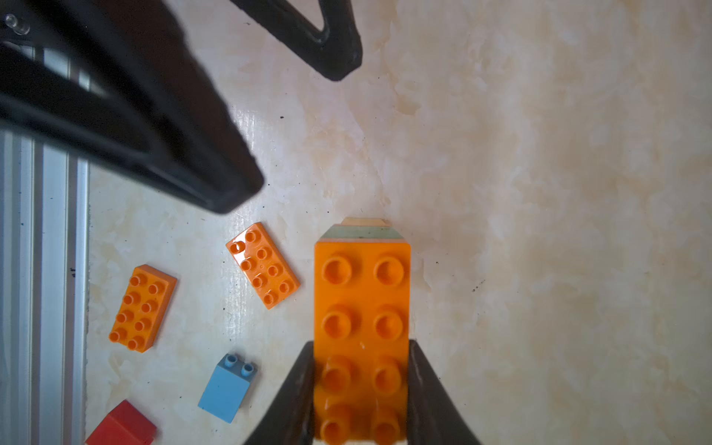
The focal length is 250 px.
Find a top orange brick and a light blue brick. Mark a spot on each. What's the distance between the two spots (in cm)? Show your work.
Top orange brick: pixel (256, 254), depth ~ 20.9 cm
Light blue brick: pixel (233, 374), depth ~ 21.1 cm
Gap across the image ~ 9.7 cm
Depth gap = 21.1 - 20.9 = 0.2 cm
Total distance = sqrt(gap across the image**2 + depth gap**2) = sqrt(9.7**2 + 0.2**2) = 9.7 cm
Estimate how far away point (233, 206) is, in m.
0.070
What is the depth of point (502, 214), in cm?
22.0
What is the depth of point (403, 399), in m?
0.076
